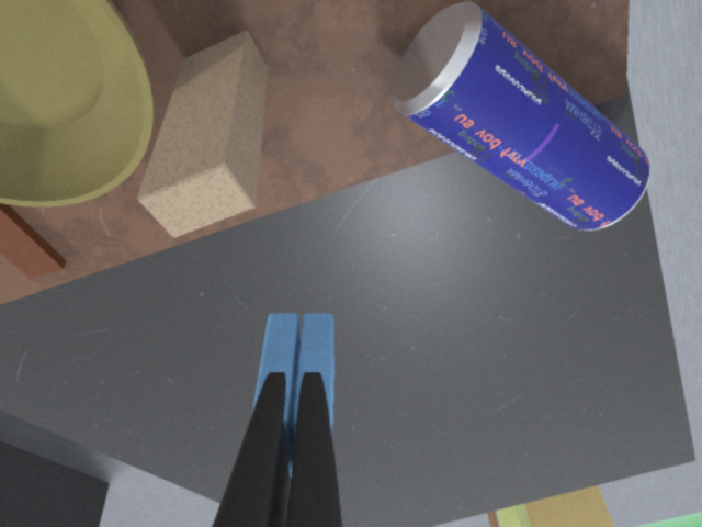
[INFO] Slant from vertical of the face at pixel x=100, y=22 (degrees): 51
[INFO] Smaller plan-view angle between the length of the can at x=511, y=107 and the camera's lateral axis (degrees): 36
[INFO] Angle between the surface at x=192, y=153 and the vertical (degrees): 0
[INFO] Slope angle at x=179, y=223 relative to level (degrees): 0
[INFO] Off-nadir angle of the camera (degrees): 46
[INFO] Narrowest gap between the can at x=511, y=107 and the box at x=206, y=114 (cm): 5.8
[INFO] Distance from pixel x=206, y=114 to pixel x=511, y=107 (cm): 12.4
